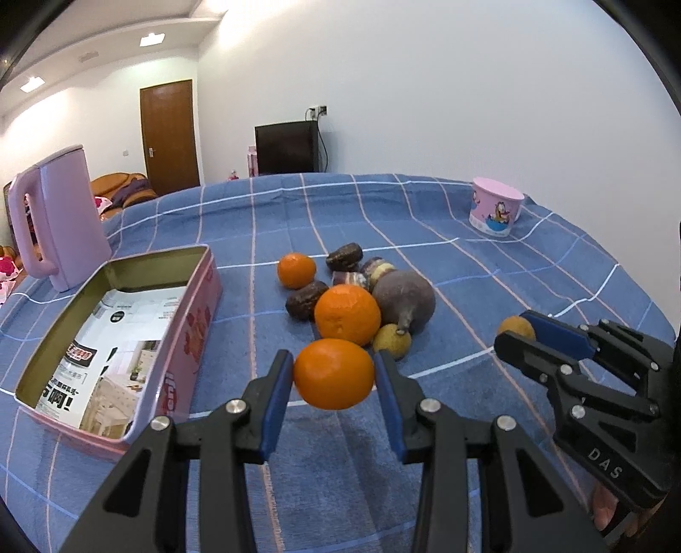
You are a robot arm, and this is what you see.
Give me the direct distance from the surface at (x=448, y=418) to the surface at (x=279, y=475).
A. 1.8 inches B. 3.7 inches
B. 3.7 inches
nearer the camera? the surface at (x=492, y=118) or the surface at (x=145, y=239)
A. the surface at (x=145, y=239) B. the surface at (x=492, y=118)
A. the surface at (x=145, y=239)
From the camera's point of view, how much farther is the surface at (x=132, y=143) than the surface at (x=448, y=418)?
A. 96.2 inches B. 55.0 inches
A. 96.2 inches
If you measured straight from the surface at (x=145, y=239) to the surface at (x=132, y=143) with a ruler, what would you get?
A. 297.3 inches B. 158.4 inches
B. 158.4 inches
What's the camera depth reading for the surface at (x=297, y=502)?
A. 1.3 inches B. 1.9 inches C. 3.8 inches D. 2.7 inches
C. 3.8 inches
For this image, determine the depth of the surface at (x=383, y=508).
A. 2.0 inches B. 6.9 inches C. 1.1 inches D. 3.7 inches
D. 3.7 inches
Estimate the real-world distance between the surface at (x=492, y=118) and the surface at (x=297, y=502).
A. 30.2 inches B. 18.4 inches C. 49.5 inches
C. 49.5 inches
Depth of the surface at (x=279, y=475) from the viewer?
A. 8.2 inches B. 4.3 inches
B. 4.3 inches
